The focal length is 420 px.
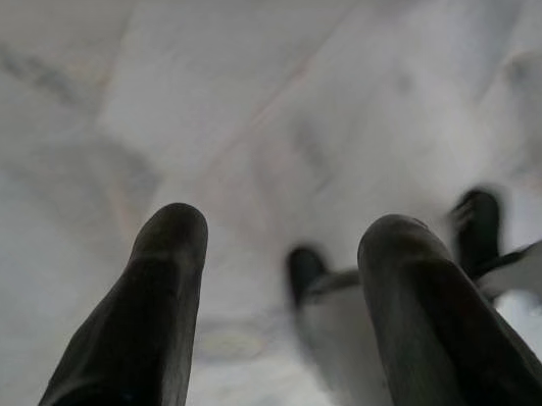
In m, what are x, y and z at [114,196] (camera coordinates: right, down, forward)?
(-0.239, -0.010, 0.626)

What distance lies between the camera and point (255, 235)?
0.635 metres

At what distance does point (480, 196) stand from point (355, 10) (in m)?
0.320

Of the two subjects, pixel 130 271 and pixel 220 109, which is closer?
pixel 130 271

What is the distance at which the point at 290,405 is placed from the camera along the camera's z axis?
2.152 feet

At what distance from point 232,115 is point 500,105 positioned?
403 millimetres

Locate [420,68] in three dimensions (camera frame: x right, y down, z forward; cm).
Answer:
(22.1, -19.9, 63.1)

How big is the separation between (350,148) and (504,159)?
23.6 centimetres

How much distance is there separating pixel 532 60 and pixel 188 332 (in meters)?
0.728

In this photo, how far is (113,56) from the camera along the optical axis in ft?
2.013

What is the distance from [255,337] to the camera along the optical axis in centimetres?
64.5

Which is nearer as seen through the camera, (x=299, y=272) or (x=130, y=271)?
(x=130, y=271)

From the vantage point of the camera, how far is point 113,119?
0.617 m

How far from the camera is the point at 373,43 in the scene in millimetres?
626

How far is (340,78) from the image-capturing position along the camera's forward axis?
2.056 feet

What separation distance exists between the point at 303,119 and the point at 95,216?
0.352 m

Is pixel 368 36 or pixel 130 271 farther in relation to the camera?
pixel 368 36

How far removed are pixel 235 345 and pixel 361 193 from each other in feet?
1.010

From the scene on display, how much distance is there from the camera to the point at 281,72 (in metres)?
0.623

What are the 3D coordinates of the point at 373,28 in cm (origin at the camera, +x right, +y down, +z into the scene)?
(15.0, -25.8, 62.5)

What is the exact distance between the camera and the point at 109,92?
24.20 inches
